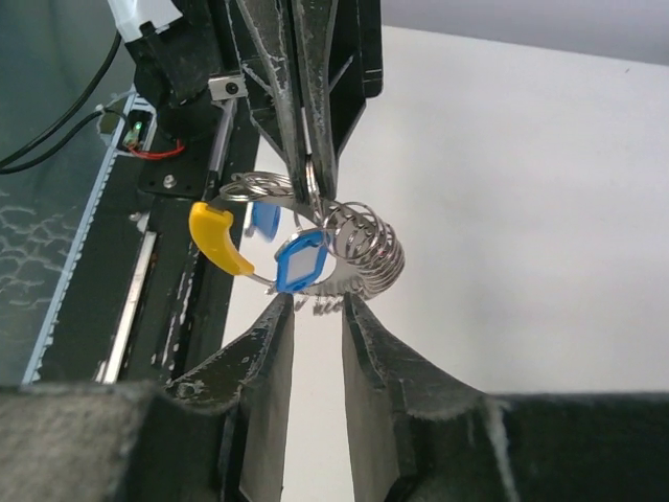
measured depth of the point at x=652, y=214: 563 millimeters
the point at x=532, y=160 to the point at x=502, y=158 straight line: 41 millimeters
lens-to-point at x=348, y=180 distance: 532 millimeters
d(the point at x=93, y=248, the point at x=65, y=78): 247 millimeters
